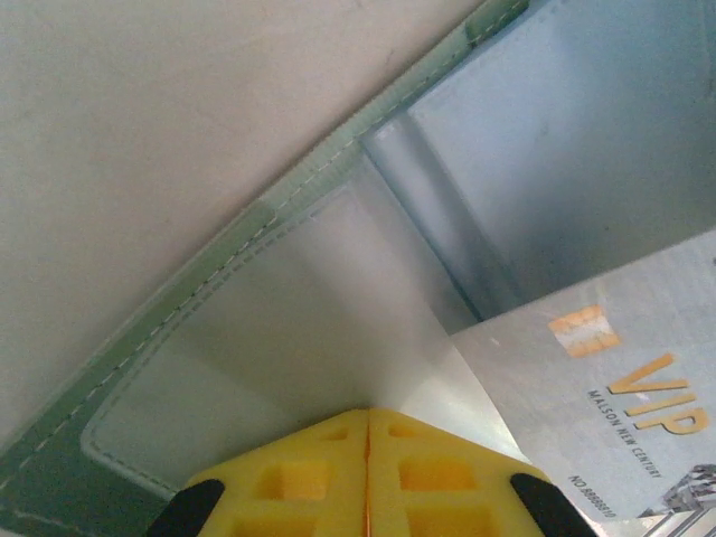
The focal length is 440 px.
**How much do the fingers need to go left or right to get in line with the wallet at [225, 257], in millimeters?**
24mm to the left

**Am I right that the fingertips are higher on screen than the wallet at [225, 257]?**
no

